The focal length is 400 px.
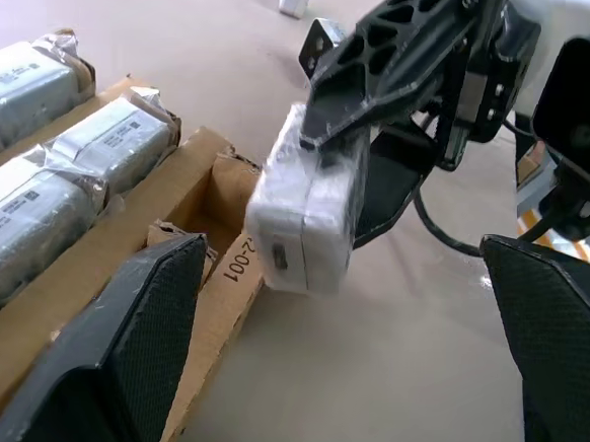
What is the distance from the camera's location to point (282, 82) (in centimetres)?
29.7

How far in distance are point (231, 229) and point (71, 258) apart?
7.6 centimetres

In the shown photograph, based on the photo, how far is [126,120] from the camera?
15.7 centimetres

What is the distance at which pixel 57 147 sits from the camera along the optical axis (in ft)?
0.453

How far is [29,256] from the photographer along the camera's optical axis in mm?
118

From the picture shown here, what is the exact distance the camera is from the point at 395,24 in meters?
0.101

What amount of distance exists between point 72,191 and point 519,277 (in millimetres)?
131

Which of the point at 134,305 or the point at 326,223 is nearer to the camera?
the point at 134,305

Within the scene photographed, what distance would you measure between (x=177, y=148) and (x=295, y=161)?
95 millimetres

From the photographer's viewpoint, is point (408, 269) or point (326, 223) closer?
point (326, 223)

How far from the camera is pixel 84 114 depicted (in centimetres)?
17.0

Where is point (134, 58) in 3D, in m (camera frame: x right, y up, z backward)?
(-0.101, 0.103, -0.251)

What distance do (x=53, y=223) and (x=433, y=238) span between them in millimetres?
211

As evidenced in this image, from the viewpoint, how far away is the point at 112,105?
0.160 metres

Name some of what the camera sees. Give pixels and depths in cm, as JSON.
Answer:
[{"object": "cardboard divider tray", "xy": [217, 280], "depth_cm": 14.5}, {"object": "wrapped cameras", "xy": [104, 142], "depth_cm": 14.6}]

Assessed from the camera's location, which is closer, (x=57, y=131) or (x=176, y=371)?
(x=176, y=371)

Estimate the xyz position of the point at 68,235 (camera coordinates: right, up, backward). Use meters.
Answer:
(-0.074, -0.005, -0.130)

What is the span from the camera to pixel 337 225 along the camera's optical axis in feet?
0.296
